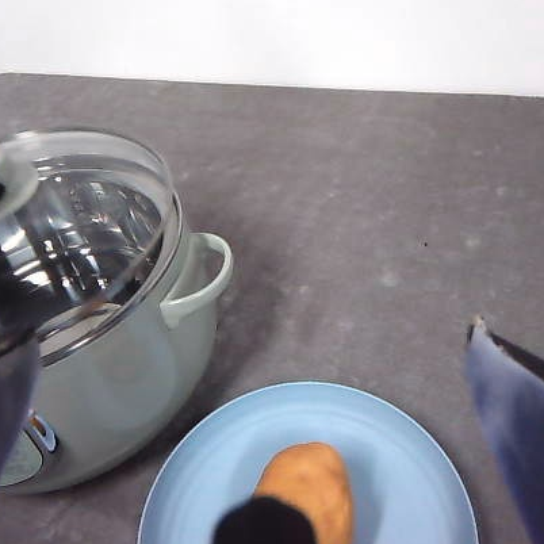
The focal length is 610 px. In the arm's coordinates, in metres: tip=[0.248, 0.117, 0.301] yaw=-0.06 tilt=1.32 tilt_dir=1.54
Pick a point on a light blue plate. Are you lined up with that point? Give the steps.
Light blue plate: at (408, 487)
Going straight down, the gripper lands: below the image
Offset right in the image ≈ 0.070 m
Offset up in the image ≈ 0.125 m
Image right, in the arm's axes = (cos(yaw), sin(yaw)) = (cos(-0.06), sin(-0.06)) = (0.998, -0.060)
Image up, in the arm's axes = (-sin(yaw), cos(yaw)) = (0.060, 0.998)
Move = offset right × image right + offset up × image up = 0.070 × (0.998, -0.060) + 0.125 × (0.060, 0.998) = (0.077, 0.121) m
Goal = tip + move = (0.248, 0.117) + (0.077, 0.121) = (0.325, 0.238) m
Distance to move = √(0.077² + 0.121²) = 0.143 m
Lined up (within 0.02 m)? 0.143 ≥ 0.02, so no
